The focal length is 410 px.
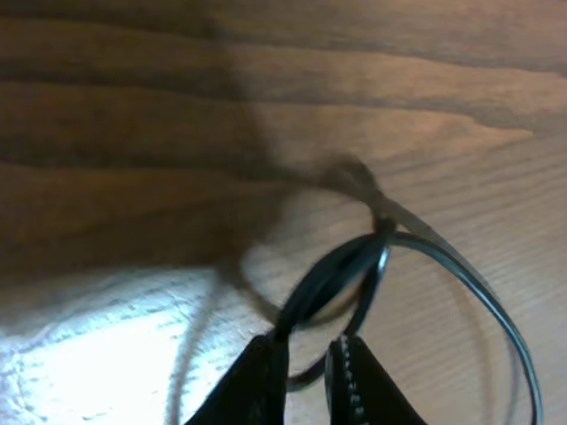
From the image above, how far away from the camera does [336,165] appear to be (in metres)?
0.118

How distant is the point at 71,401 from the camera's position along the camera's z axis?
106 millimetres

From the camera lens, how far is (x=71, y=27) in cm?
8.4

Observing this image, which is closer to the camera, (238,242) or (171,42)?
(171,42)

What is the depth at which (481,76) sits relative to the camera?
5.20 inches

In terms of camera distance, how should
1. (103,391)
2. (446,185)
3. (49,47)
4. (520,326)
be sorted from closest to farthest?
(49,47)
(103,391)
(446,185)
(520,326)

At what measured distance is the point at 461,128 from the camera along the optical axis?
135mm

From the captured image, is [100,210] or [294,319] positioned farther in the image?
[294,319]

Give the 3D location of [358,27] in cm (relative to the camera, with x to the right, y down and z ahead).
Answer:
(2.0, -5.0, 10.9)

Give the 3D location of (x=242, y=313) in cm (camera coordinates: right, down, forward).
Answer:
(-1.2, 2.9, 11.9)

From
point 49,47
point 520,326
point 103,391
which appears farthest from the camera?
point 520,326

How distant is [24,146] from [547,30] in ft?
0.535

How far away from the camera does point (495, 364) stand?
0.184 meters

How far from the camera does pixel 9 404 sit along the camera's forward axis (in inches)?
3.93

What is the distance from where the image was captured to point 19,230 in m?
0.090

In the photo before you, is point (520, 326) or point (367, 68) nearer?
point (367, 68)

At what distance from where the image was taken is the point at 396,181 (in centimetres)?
12.9

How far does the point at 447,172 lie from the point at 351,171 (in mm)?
40

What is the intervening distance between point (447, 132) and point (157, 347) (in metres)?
0.110

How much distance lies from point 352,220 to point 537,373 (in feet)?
0.515

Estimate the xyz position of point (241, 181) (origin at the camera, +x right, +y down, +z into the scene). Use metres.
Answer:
(-0.011, -0.008, 0.108)

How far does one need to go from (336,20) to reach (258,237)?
0.061 m
